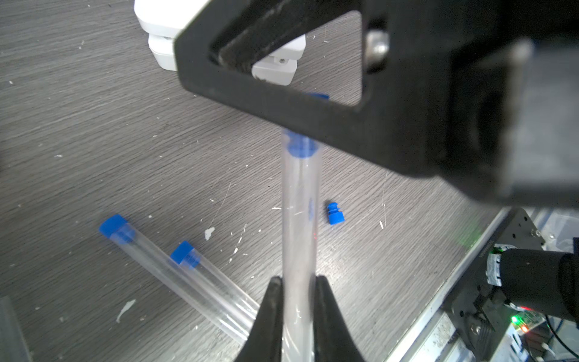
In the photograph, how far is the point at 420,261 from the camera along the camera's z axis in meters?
0.24

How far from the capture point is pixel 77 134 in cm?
17.1

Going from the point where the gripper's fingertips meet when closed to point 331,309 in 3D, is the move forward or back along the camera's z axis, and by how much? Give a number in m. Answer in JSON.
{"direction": "back", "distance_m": 0.023}

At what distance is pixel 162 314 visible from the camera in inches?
6.33

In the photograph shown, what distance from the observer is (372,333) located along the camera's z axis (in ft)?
0.68

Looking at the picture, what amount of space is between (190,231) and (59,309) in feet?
0.31

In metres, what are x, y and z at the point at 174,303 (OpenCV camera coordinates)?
(-0.096, 0.098, 0.165)

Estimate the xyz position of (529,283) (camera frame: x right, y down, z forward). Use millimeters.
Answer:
(254, 108, 215)

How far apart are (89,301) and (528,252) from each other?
435mm

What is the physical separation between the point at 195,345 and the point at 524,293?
0.34 metres

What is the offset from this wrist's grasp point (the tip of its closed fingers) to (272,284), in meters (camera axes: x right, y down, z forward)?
(-0.008, -0.008, -0.010)

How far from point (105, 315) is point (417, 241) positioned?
0.31 metres

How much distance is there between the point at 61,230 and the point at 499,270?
0.44m

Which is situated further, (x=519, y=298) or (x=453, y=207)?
(x=453, y=207)

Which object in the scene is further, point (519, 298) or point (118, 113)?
point (519, 298)

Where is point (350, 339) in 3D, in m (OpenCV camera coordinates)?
(0.018, 0.046, 0.061)

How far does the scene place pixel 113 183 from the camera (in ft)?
0.56

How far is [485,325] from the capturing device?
236 millimetres

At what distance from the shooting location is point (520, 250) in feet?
0.80

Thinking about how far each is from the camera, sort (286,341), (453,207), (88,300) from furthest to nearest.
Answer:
1. (453,207)
2. (88,300)
3. (286,341)

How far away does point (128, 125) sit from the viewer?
0.18m

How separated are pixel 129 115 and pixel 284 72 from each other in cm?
15.6

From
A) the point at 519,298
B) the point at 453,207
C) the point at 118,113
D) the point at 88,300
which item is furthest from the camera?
the point at 453,207

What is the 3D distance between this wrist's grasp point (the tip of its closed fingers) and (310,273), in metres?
0.02

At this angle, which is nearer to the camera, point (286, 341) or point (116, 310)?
point (286, 341)

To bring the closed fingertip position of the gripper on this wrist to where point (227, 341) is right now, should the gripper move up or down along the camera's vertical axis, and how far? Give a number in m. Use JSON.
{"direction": "down", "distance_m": 0.080}

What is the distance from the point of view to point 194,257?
0.17m
